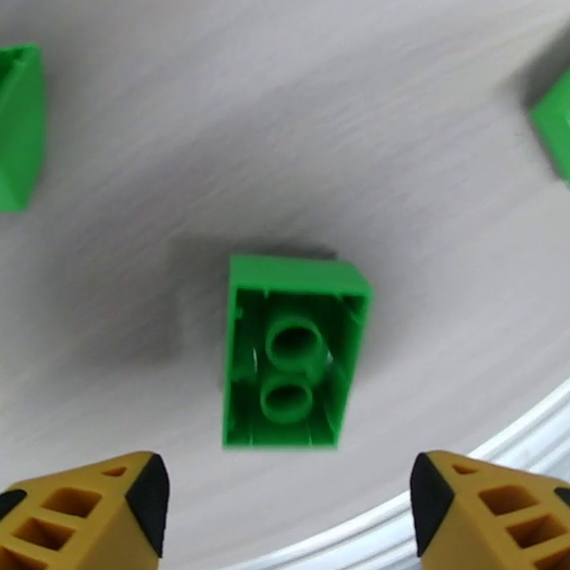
Prompt: Where, right or left, would the metal rail seen at 562,413 be in a left-right mirrored copy of the picture?
Response: left

Prompt: Tap the upside-down green brick seen at 293,352 on its right side, camera view. Does the upside-down green brick seen at 293,352 end up farther or closer, relative to the metal rail seen at 562,413?
Response: farther

